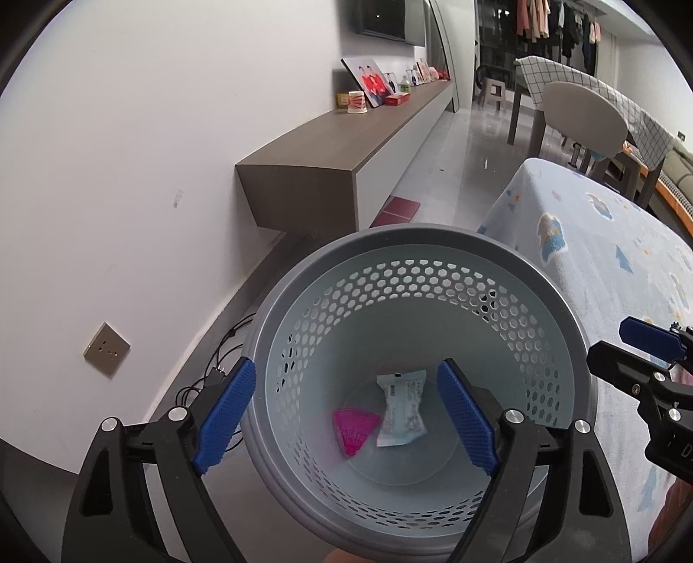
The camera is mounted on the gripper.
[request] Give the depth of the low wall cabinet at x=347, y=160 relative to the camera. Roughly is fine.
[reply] 0.51 m
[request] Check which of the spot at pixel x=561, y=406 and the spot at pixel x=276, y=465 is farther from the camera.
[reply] The spot at pixel x=561, y=406
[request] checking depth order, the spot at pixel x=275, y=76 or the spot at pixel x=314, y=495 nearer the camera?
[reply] The spot at pixel x=314, y=495
